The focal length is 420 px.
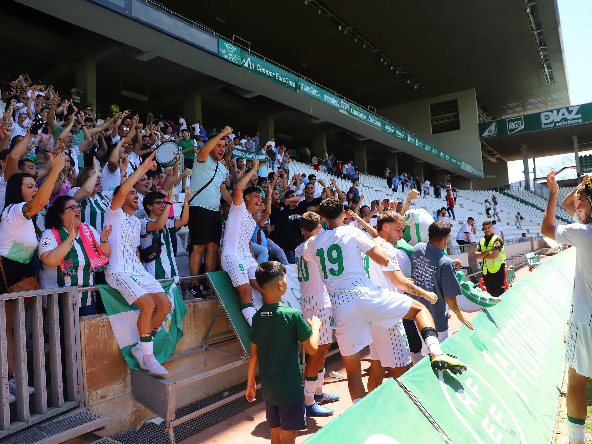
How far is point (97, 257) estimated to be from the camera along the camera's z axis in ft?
12.3

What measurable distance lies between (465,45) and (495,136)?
1234cm

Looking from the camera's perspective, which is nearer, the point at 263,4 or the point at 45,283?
the point at 45,283

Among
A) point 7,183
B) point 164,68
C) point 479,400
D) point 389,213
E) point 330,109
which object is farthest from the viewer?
point 330,109

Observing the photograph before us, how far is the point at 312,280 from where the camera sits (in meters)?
4.29

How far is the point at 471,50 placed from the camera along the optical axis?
26280 mm

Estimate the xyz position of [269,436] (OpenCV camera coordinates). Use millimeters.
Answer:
(-236, 1877, 3657)

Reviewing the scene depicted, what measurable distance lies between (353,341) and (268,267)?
1.12 metres

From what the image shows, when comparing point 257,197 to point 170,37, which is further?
point 170,37

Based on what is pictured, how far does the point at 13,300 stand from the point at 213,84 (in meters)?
17.9

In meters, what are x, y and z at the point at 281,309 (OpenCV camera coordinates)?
(-0.10, 0.59, 2.80)

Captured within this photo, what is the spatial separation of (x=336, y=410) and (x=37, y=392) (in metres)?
2.62

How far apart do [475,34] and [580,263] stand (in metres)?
24.8

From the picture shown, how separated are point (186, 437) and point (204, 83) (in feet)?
60.1

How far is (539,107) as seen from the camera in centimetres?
3901

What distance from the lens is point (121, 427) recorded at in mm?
3652

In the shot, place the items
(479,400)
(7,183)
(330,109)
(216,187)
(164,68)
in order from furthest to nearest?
1. (330,109)
2. (164,68)
3. (216,187)
4. (7,183)
5. (479,400)

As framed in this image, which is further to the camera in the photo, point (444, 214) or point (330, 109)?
point (330, 109)

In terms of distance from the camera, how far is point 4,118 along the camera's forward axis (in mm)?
5711

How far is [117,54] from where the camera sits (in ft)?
54.7

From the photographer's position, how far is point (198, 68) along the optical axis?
1602cm

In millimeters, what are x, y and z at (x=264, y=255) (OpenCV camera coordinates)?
(-419, 450, 5541)

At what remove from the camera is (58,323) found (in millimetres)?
3247
